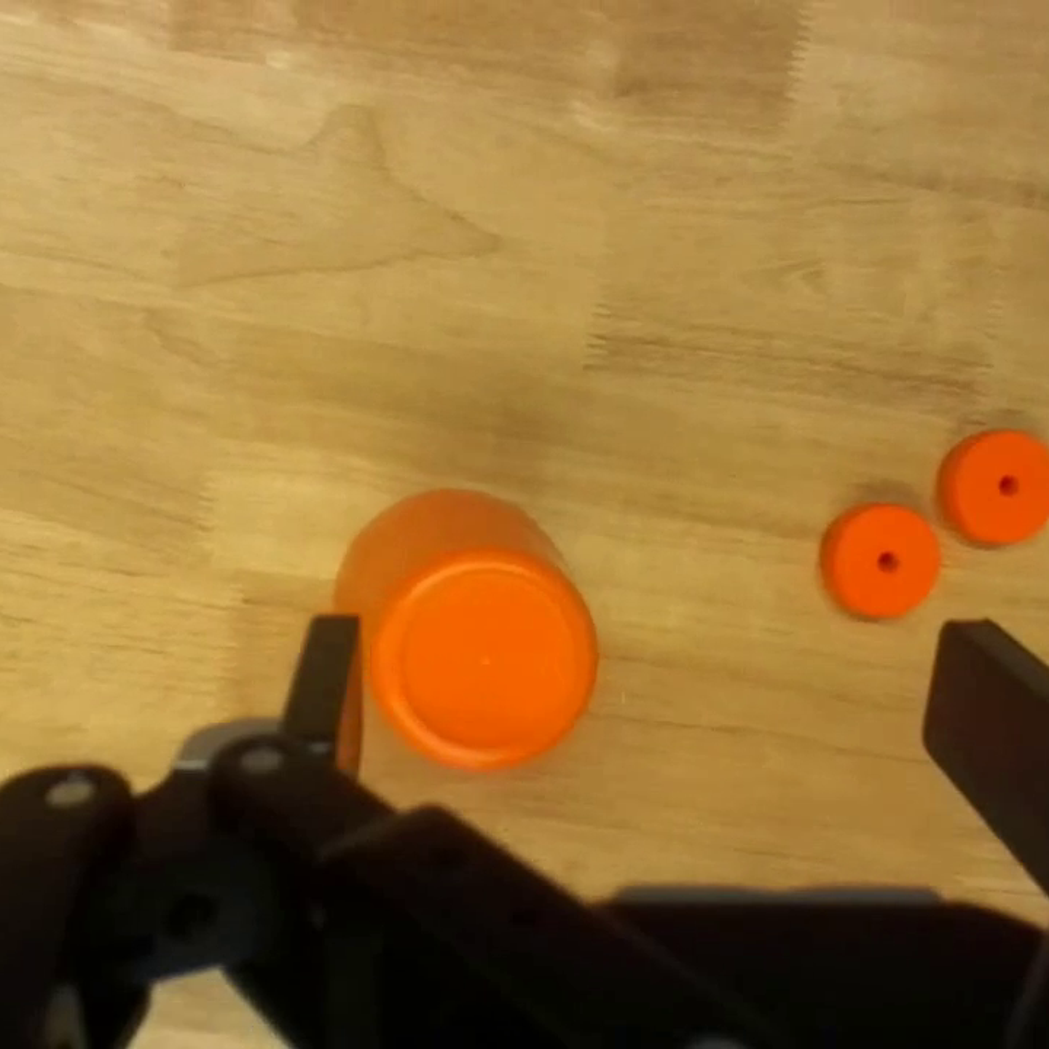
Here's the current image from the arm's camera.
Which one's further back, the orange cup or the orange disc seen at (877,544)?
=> The orange disc is further away.
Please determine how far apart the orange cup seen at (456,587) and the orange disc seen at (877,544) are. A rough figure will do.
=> 6 in
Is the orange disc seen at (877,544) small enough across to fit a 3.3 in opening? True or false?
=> true
